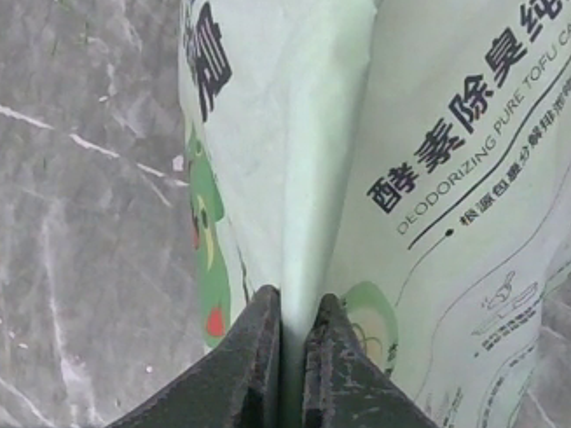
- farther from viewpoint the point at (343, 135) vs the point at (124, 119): the point at (124, 119)
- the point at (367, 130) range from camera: 15cm
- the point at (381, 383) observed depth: 10cm
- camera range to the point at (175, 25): 41cm
